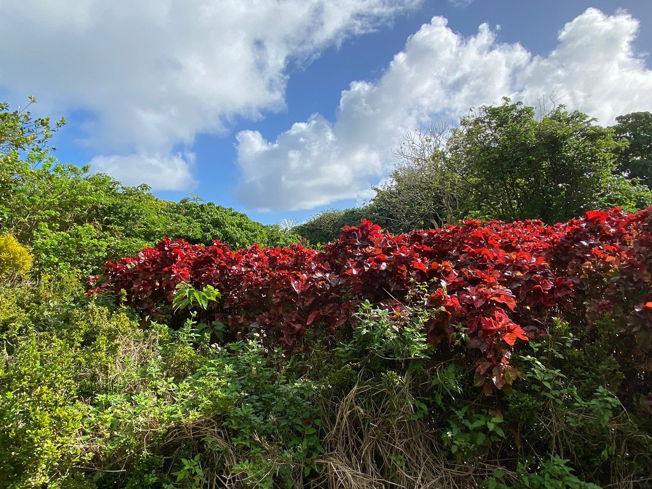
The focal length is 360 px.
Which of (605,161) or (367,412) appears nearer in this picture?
(367,412)

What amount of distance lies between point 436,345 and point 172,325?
2.52 metres

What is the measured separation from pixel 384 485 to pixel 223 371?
3.55 feet

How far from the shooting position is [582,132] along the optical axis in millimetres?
9467

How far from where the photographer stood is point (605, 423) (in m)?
1.58

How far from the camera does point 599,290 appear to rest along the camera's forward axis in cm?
207

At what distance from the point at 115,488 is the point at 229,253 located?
204 cm

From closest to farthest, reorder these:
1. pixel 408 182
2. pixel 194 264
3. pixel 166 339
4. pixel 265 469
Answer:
pixel 265 469 → pixel 166 339 → pixel 194 264 → pixel 408 182

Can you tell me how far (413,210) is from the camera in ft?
51.9

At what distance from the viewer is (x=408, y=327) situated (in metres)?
1.85

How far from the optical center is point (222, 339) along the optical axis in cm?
299

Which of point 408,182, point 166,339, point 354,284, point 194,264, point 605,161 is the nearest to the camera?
point 354,284

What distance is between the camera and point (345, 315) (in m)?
2.16

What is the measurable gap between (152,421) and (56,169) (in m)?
5.82

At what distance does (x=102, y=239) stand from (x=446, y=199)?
12541 mm

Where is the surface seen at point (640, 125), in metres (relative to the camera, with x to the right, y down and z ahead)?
(15.28, -5.77, 17.28)

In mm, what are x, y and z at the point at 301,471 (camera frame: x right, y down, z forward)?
(-121, 1106, 1734)

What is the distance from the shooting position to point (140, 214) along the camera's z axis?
6.24 meters

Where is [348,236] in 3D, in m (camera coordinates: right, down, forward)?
(0.16, -0.05, 2.54)

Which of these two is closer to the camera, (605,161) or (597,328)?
(597,328)

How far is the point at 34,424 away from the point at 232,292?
1.65m

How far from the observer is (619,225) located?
2339 millimetres

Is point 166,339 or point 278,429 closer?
point 278,429
